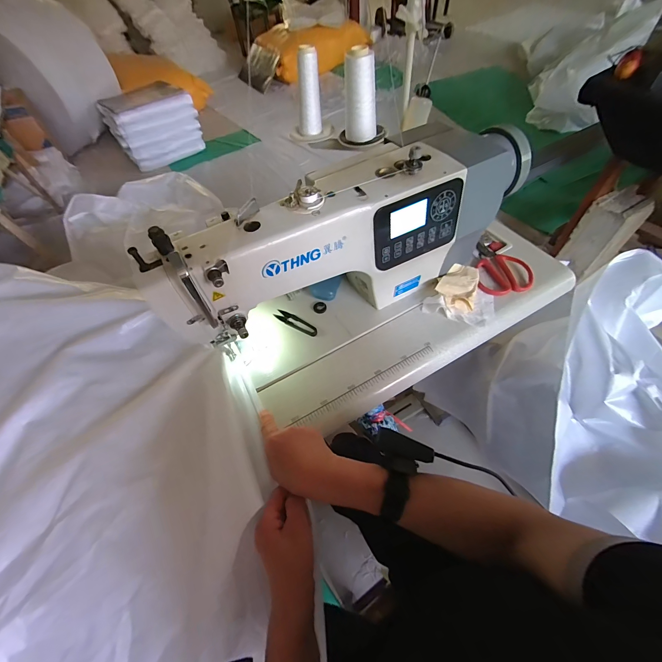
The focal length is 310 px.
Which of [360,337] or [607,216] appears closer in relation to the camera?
[360,337]

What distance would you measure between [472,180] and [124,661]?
2.674ft

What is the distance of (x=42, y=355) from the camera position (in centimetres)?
63.1

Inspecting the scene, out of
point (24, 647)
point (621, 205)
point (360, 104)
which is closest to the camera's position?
point (24, 647)

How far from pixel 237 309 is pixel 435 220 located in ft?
1.052

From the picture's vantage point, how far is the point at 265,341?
0.567m

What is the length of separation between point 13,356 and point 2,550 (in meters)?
0.366

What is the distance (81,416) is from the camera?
508 millimetres

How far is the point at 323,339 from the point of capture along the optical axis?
22.26 inches

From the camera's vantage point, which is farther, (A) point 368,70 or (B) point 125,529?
(A) point 368,70

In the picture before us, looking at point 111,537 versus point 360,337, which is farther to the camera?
point 360,337

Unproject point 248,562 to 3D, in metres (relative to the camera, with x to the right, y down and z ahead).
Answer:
(-0.100, 0.282, 0.376)

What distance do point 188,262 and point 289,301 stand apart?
0.271m

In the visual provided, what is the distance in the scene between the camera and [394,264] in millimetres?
490

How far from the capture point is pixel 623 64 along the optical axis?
1072 mm

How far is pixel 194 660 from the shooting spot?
0.362m

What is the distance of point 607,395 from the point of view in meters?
0.599

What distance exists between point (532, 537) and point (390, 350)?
1.006 ft

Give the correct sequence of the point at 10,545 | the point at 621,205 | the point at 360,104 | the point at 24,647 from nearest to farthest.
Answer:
1. the point at 24,647
2. the point at 10,545
3. the point at 360,104
4. the point at 621,205

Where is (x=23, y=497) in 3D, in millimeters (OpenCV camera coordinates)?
(-437, 236, 438)

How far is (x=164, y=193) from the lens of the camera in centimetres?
170.0

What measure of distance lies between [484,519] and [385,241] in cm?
36.7

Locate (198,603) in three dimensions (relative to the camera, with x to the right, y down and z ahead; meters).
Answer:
(-0.163, 0.335, 0.378)
